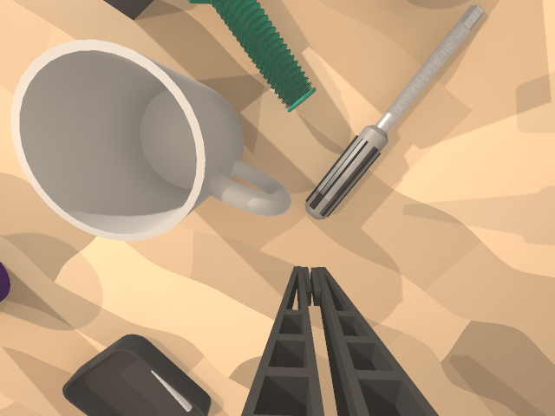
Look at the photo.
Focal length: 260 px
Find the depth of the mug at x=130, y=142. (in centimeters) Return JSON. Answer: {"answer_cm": 15.3}
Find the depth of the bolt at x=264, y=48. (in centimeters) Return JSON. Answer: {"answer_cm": 12.9}
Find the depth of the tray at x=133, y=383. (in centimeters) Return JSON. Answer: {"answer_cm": 23.1}
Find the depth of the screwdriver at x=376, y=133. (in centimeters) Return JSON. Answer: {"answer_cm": 14.4}
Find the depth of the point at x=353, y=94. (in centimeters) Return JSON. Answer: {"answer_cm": 15.3}
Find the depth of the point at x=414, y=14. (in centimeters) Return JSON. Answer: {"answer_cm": 14.0}
